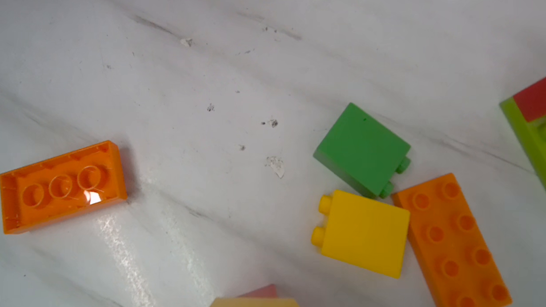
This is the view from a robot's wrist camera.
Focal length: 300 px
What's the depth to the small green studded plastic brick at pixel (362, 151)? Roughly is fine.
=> about 15 centimeters
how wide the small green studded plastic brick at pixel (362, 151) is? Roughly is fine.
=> about 4 centimeters
